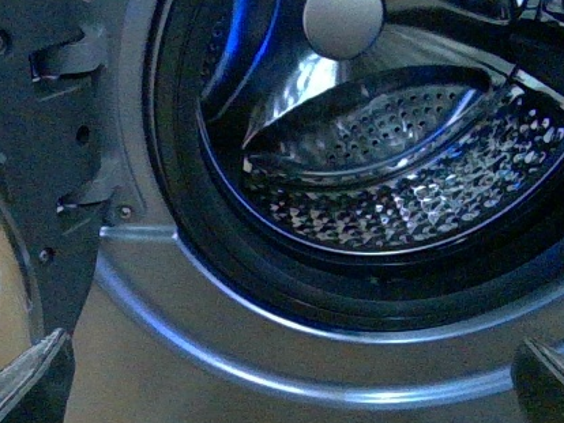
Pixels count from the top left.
Which is farther from the spot the photo was taken from, the spot at (519, 222) or the spot at (48, 7)?
spot at (519, 222)
how far away is the spot at (191, 10) from the camera in this shot
Answer in cm.
33.2
Checking: how far is the spot at (48, 7) from the spot at (101, 167)? Answer in cm.
11.2
the spot at (237, 257) or the spot at (101, 167) nearer to camera
spot at (101, 167)
Estimate the distance between the camera and the spot at (493, 358). Answer in cm.
49.8
